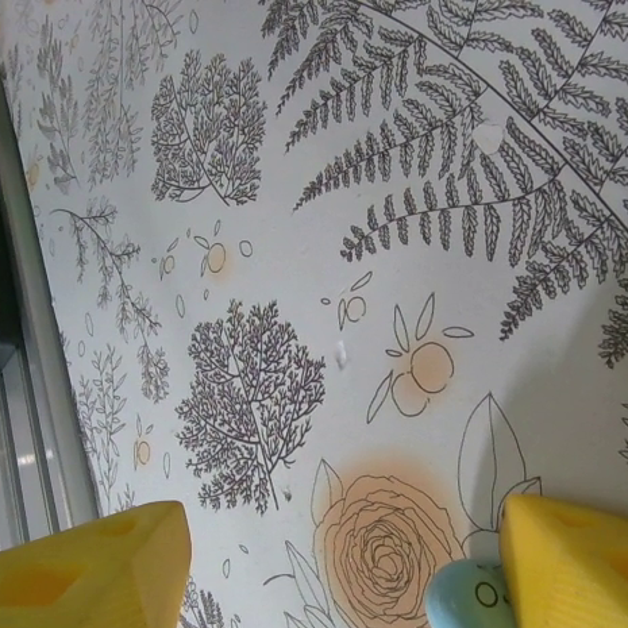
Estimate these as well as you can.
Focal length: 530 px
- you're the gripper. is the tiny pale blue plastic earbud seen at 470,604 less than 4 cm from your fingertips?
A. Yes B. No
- A. Yes
